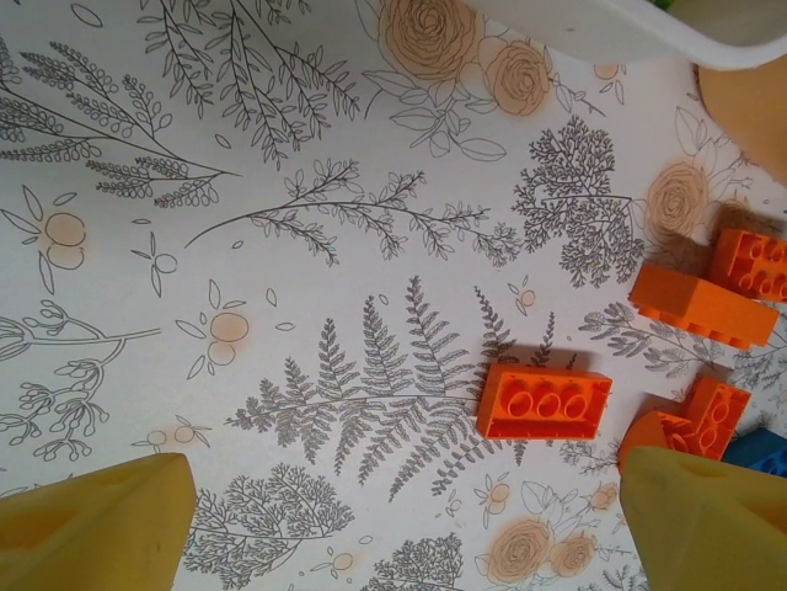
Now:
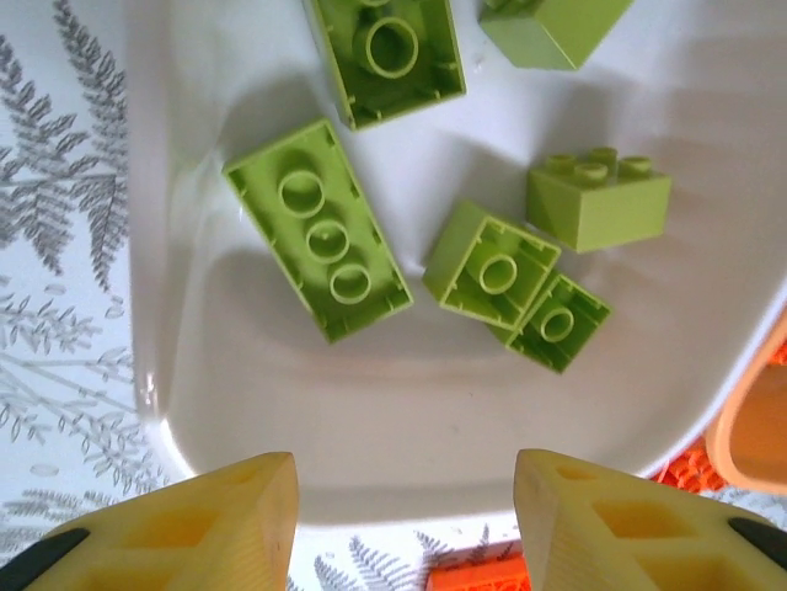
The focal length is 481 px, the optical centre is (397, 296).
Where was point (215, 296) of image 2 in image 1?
out of view
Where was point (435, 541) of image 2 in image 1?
[499, 318]
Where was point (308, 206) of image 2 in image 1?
out of view
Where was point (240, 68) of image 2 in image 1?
out of view
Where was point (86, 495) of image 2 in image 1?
[125, 80]
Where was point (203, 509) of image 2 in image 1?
on the gripper
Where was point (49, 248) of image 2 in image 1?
out of view
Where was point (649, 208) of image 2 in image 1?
out of view
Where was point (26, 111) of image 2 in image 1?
out of view
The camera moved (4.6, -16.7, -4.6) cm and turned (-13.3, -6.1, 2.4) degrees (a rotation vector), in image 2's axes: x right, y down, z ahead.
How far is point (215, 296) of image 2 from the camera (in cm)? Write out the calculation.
Match in image 1: out of view, so can't triangulate
Depth by eye ≈ 15.3 cm
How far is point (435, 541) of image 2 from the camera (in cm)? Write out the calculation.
Match in image 1: (499, 318)
Lens distortion: small
With the camera's turn undone = (499, 318) rotated by (13.3, 6.1, -2.4) degrees = (555, 199)
Shift in y = 199 − 541 = -342 px
Pixels from centre = 199 − 296 = -97 px
Depth = (focal length × move down − pixels from centre × move ahead) ÷ shift = (481 × (-16.7) − (-97) × (-4.6)) ÷ (-342) = (-8032.7 − 446.2) ÷ (-342) = -8478.9 ÷ (-342) = 24.8 cm
